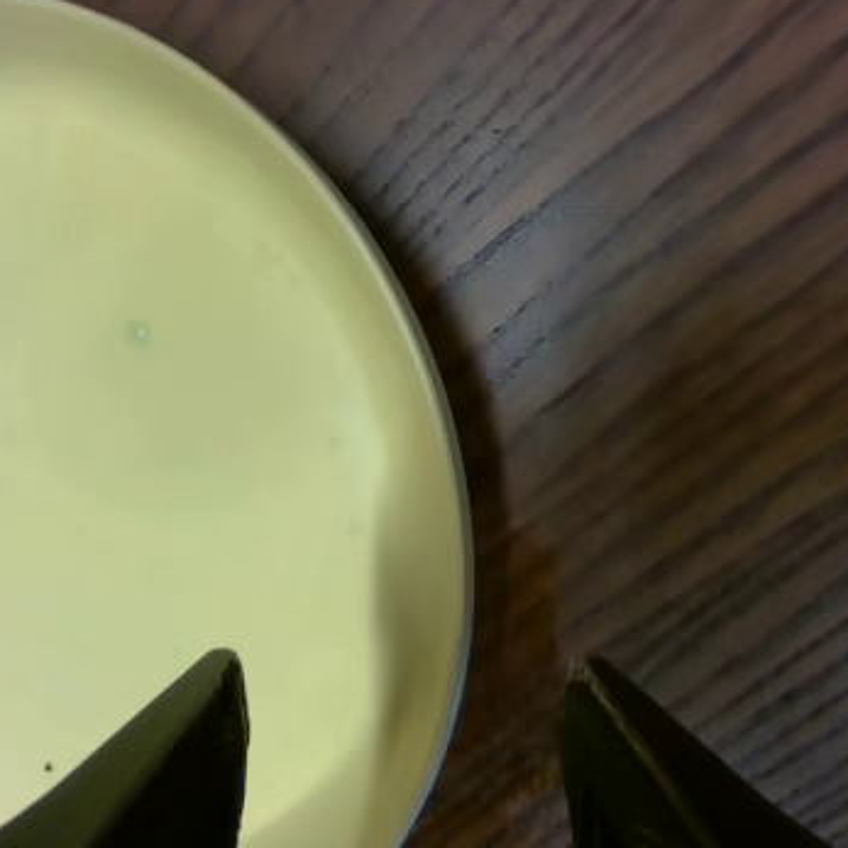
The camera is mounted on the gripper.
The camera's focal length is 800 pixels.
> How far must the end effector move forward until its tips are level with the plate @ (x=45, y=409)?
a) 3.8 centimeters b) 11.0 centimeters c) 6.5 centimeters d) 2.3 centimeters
c) 6.5 centimeters
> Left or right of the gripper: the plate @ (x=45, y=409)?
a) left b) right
a) left
